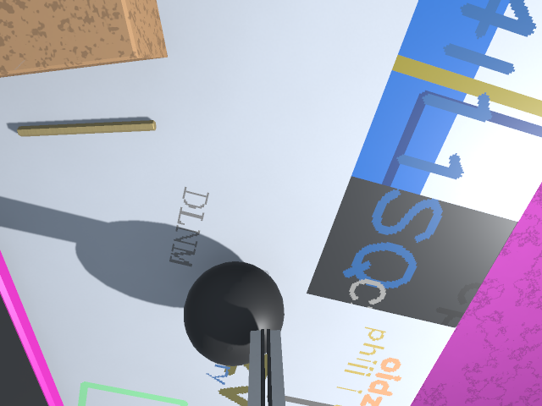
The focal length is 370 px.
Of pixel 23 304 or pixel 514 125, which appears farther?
pixel 23 304

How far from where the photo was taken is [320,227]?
15.7 cm

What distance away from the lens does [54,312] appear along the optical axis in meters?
0.17

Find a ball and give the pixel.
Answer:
[231, 311]

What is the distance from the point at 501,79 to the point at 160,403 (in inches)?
8.47

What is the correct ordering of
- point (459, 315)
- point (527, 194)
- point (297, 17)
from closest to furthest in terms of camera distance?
1. point (297, 17)
2. point (527, 194)
3. point (459, 315)

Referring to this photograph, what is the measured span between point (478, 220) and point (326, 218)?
6.5 cm

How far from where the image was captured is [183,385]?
0.621 ft

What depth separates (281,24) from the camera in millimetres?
127

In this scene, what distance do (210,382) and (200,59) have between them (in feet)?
0.51

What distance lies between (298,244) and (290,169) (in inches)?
1.33

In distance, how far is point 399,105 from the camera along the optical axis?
0.452ft

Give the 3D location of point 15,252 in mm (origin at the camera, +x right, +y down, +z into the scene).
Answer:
(-110, 21, 159)

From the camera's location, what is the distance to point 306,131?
0.463 ft

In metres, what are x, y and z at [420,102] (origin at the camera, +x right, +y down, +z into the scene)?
(0.056, -0.037, 0.138)

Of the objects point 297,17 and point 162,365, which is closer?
point 297,17

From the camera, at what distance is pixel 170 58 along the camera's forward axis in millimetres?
131

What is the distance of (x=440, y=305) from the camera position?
17.3cm
